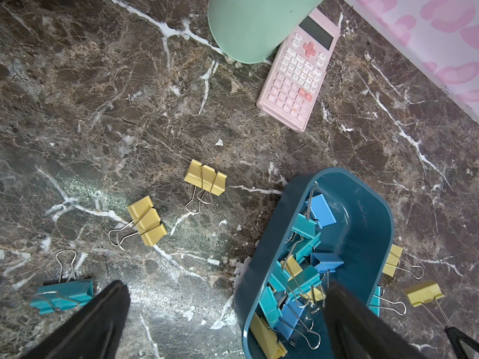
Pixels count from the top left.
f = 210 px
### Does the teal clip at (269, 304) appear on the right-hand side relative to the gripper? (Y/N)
Y

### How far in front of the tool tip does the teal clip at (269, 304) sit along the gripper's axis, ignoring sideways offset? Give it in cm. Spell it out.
eleven centimetres

